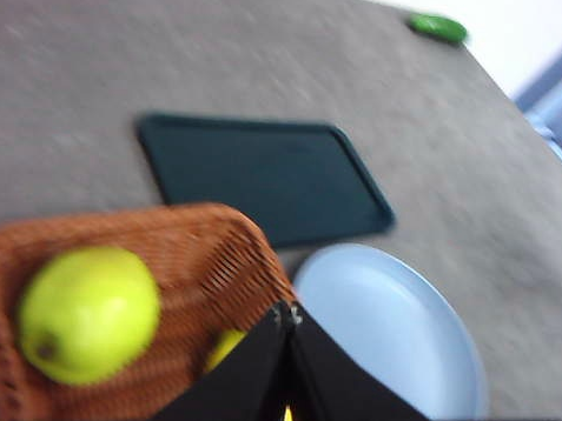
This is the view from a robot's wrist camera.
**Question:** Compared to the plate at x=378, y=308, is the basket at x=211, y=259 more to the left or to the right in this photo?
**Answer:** Left.

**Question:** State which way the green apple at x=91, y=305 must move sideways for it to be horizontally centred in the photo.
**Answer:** Right.

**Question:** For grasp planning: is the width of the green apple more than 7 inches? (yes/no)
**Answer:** No.

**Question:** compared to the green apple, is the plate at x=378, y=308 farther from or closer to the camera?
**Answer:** Farther.

